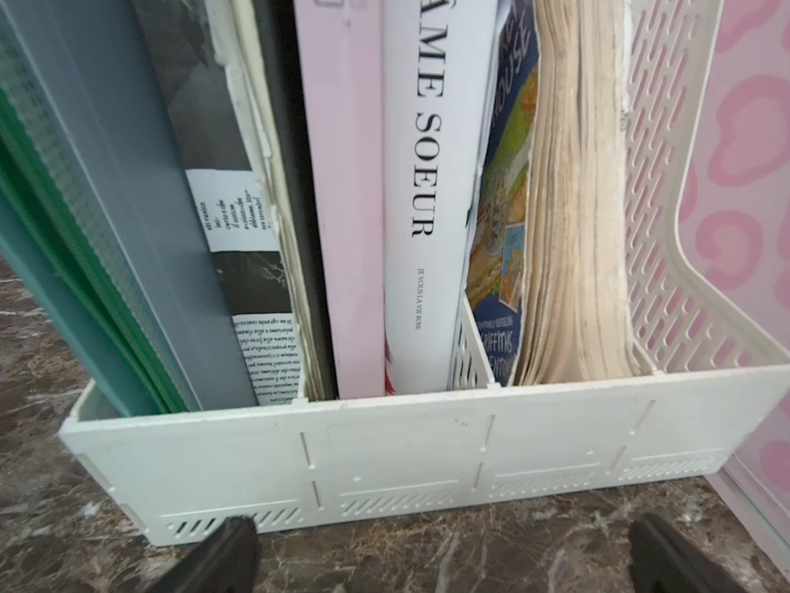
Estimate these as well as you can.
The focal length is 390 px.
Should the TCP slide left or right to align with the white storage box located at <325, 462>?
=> Left.
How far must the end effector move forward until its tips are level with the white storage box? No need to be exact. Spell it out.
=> Six centimetres.
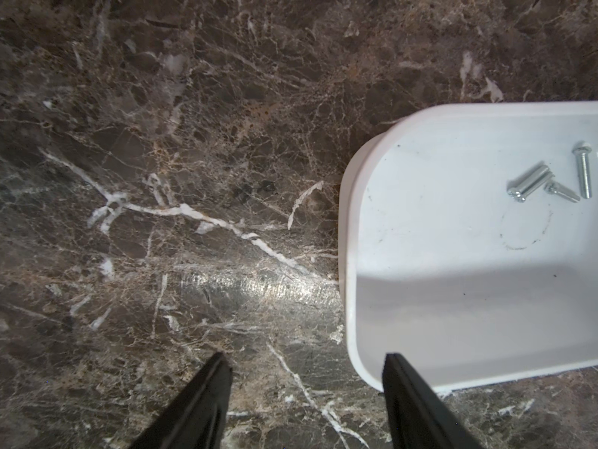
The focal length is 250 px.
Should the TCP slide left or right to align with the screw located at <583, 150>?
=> Right.
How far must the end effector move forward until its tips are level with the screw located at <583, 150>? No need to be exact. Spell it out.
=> Fourteen centimetres.
